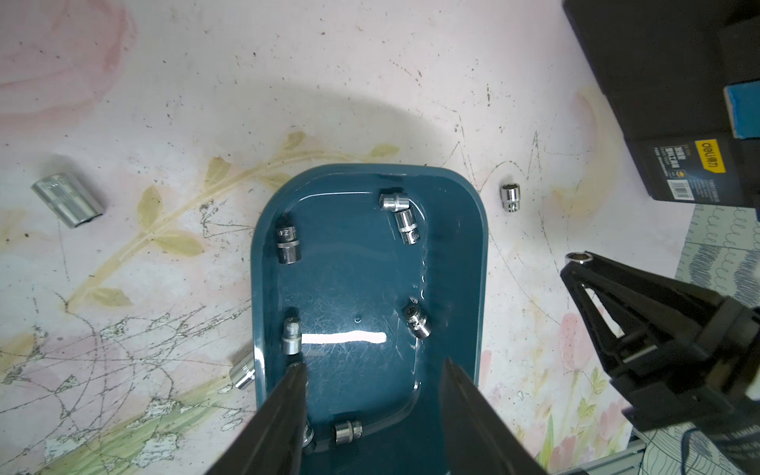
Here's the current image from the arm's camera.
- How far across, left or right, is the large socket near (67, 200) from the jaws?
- 17.1 centimeters to the left
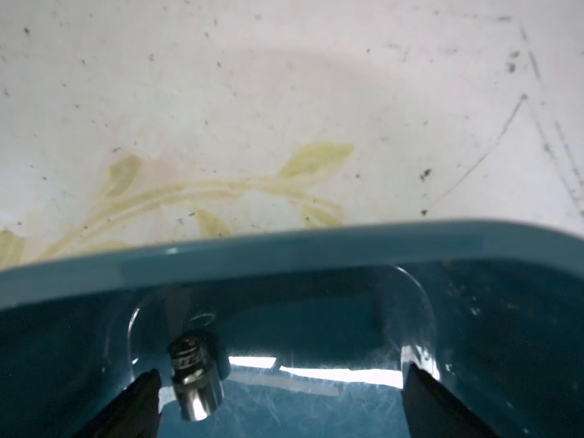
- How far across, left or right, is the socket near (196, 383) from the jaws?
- 3.4 centimeters to the left
